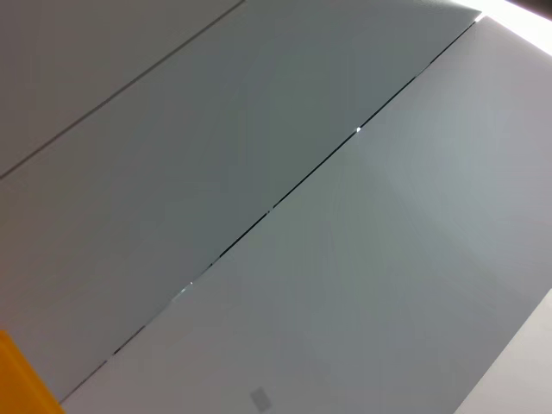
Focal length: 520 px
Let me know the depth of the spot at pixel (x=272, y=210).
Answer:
879 millimeters
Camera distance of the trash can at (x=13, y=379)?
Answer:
450 millimeters
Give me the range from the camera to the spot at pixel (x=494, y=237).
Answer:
856 millimeters
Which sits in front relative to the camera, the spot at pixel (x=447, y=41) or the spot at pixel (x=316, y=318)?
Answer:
The spot at pixel (x=316, y=318)
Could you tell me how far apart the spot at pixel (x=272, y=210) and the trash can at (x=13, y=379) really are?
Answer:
503 millimeters
